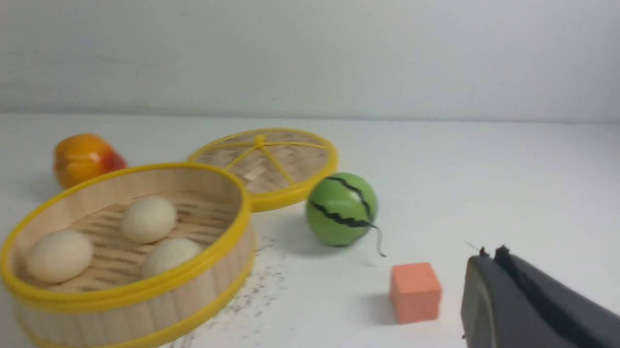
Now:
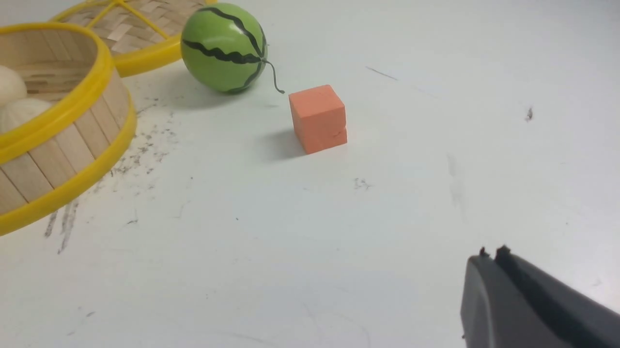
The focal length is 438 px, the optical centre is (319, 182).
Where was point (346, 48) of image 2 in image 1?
[448, 217]
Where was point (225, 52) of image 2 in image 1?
[343, 217]
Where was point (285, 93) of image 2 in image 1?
[386, 258]
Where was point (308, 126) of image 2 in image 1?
[406, 301]
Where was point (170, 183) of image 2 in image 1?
[275, 331]
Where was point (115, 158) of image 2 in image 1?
[231, 296]
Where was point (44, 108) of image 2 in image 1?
[194, 252]
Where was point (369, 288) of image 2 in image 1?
out of view
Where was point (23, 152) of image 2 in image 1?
[169, 290]
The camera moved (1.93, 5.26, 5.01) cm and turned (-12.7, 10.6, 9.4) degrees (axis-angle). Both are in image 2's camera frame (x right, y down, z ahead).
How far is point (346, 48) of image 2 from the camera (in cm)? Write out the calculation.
Match in image 1: (448, 217)
Lens distortion: small
Without the rotation = (448, 217) rotated by (12.7, -10.6, -9.4) degrees = (361, 106)
Shift in y = 106 − 48 = 58 px
Pixels from centre = 106 − 182 = -76 px
Depth = (focal length × move down − pixels from centre × move ahead) ÷ shift = (438 × 5.26 − (-76) × 5.01) ÷ 58 = (2303.88 − (-380.76)) ÷ 58 = 2684.64 ÷ 58 = 46.3 cm
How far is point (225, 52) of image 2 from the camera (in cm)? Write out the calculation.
Match in image 1: (343, 217)
Lens distortion: small
Without the rotation = (343, 217) rotated by (12.7, -10.6, -9.4) degrees = (259, 122)
Shift in y = 122 − 52 = 70 px
Pixels from centre = 122 − 182 = -60 px
Depth = (focal length × move down − pixels from centre × move ahead) ÷ shift = (438 × 5.26 − (-60) × 5.01) ÷ 70 = (2303.88 − (-300.6)) ÷ 70 = 2604.48 ÷ 70 = 37.2 cm
